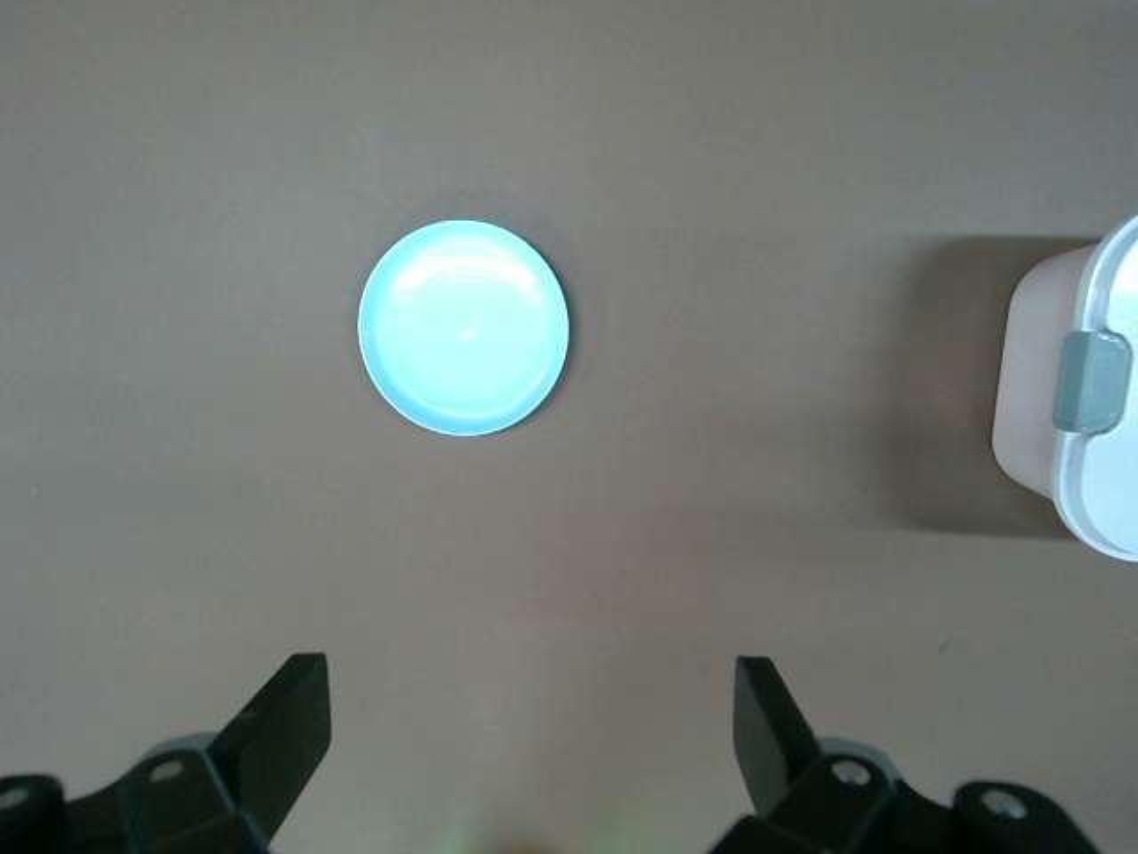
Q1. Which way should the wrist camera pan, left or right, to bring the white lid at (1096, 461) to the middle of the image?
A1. Right

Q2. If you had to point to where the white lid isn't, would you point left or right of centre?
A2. Left

